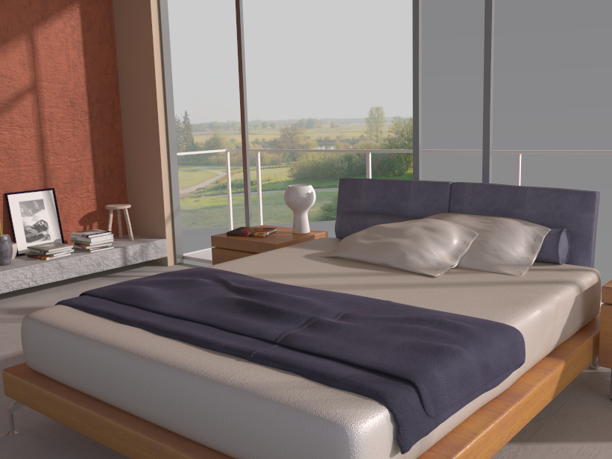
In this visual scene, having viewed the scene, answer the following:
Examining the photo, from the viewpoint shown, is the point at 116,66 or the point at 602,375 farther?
the point at 116,66

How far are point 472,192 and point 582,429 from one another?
1518 mm

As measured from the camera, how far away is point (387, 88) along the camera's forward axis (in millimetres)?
23872

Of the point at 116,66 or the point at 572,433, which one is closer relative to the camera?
the point at 572,433

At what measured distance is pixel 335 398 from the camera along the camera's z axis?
6.29 ft

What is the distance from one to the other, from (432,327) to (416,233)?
123 cm

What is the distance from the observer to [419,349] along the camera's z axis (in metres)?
2.20

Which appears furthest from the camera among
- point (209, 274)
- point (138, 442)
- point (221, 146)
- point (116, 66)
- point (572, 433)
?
point (221, 146)

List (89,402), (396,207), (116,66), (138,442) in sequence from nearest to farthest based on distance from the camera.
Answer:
(138,442) → (89,402) → (396,207) → (116,66)

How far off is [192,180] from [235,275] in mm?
20110

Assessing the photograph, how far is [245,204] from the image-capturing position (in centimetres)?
580

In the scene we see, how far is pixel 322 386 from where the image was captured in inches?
79.0

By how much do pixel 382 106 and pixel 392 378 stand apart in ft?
74.1

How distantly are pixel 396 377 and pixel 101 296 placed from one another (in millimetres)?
1599

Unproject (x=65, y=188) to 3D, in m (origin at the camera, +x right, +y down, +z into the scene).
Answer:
(-2.24, -0.38, 6.13)

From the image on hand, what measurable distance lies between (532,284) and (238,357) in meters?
1.55

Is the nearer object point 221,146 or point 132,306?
point 132,306

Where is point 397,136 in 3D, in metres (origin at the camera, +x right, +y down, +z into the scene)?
(3.34, -3.40, 24.22)

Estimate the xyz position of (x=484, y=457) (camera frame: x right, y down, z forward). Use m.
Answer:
(0.61, 0.77, 2.26)

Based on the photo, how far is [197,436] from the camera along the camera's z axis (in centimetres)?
216

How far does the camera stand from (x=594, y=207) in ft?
11.5

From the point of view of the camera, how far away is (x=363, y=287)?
314 centimetres

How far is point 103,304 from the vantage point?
9.60ft
